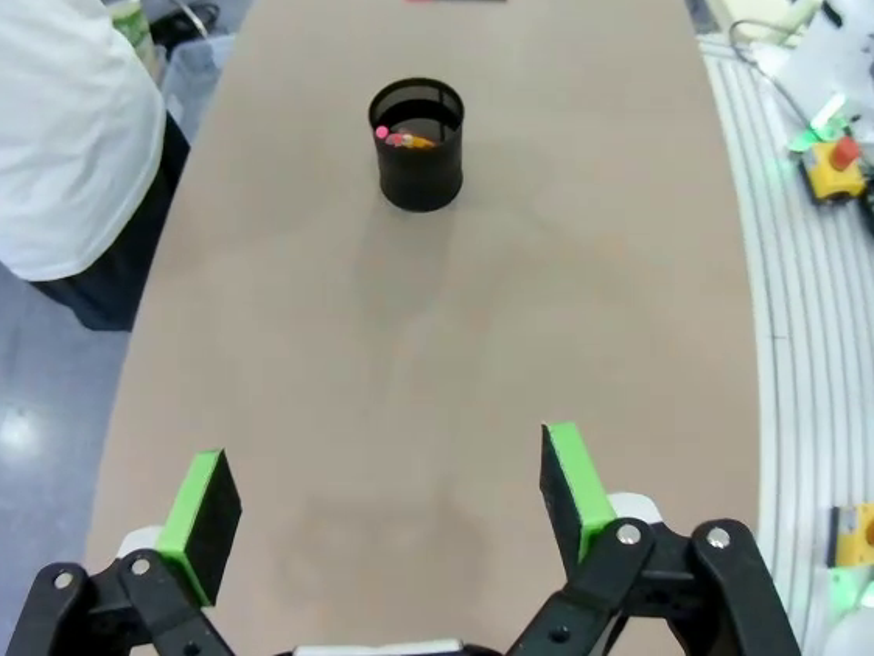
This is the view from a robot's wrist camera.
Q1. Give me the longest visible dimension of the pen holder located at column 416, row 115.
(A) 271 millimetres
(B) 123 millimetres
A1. B

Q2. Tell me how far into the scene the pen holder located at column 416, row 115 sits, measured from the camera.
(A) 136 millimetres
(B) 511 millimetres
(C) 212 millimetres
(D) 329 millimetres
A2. B

